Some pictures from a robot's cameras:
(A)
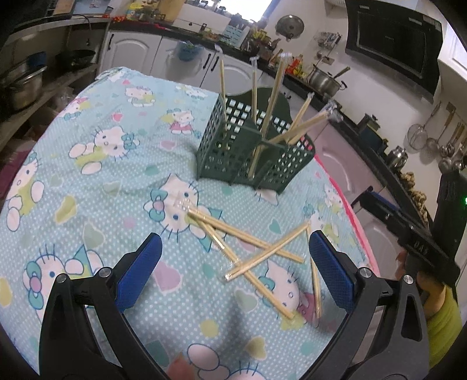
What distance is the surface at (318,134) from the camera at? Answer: 74.9cm
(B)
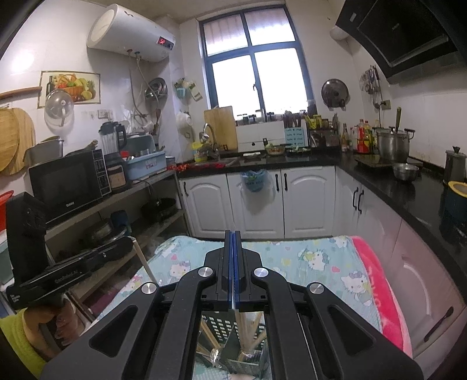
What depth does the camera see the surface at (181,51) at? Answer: 159.1cm
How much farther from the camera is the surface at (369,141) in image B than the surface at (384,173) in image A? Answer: 62.5cm
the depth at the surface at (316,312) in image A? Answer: 19.6cm
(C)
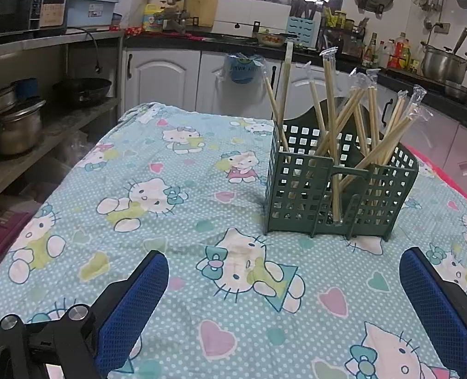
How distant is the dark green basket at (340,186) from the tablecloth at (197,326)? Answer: 21.6cm
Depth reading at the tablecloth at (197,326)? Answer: 21.9cm
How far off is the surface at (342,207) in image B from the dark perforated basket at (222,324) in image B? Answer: 108.8cm
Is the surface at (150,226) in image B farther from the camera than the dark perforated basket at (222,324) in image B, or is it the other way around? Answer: The surface at (150,226) in image B
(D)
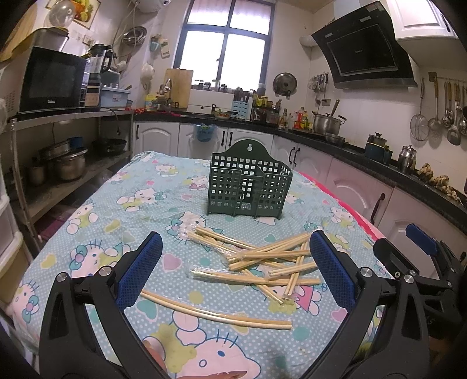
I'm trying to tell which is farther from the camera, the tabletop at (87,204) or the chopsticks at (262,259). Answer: The tabletop
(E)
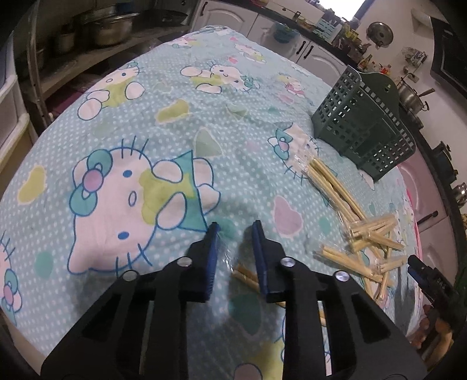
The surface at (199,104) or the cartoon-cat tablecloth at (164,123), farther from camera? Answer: The surface at (199,104)
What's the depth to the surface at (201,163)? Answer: 14.2cm
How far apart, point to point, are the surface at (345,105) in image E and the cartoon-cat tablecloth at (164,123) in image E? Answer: 22.7cm
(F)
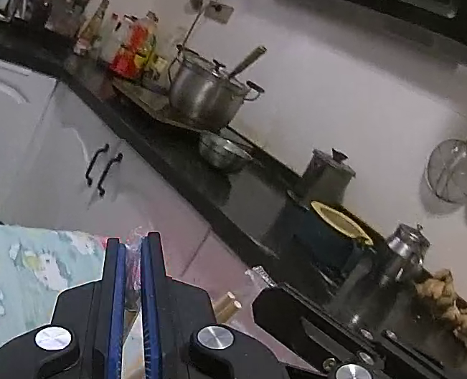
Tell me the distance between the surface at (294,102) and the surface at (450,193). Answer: 61.1cm
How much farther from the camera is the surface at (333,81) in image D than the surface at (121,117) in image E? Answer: 113.6cm
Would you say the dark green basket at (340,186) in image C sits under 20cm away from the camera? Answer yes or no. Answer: No
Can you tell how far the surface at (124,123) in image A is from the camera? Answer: 28.4cm
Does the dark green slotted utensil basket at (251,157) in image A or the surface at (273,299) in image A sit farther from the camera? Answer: The dark green slotted utensil basket at (251,157) in image A
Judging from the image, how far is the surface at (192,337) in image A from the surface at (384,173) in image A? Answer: 66.4cm
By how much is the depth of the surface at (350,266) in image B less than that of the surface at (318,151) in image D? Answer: 49.8cm
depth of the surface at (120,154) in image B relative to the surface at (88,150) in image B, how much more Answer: 29.3cm
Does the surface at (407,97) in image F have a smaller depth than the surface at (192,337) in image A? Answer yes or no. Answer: No
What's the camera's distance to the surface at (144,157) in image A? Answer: 25.6cm
